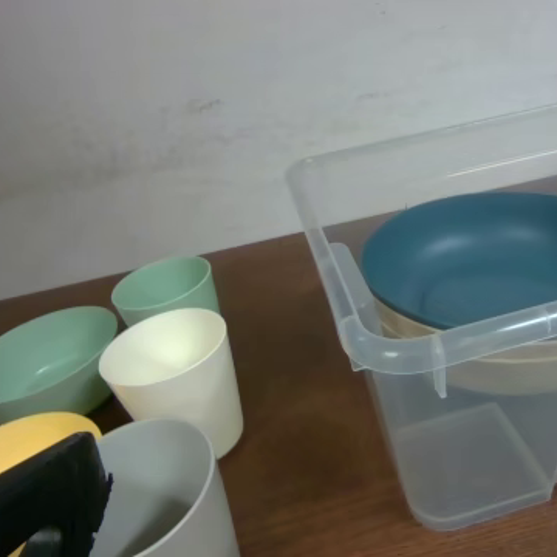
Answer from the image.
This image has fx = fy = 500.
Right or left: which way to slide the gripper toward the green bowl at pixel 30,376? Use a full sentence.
The lateral correction needed for the green bowl at pixel 30,376 is to the left.
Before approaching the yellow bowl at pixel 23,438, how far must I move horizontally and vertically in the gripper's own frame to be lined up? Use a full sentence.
In the gripper frame, pointing the fingers straight at the yellow bowl at pixel 23,438 calls for a shift of 206 mm left and 157 mm down.
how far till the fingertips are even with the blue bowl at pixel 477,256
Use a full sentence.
Along the gripper's pointing direction, the blue bowl at pixel 477,256 lies ahead of the fingertips by 325 mm.
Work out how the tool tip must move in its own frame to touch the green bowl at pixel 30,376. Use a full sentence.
The fingertips will meet the green bowl at pixel 30,376 after a gripper-frame move of 278 mm left, 195 mm down and 281 mm forward.
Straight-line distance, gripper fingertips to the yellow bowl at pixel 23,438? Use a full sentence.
The distance from the fingertips to the yellow bowl at pixel 23,438 is 308 mm.
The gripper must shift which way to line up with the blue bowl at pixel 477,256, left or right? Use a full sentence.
In the photo, the blue bowl at pixel 477,256 is found to the right of the gripper.
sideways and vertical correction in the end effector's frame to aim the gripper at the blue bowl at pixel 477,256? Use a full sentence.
To center the blue bowl at pixel 477,256 on the tool axis, the gripper moves 109 mm right and 99 mm down.
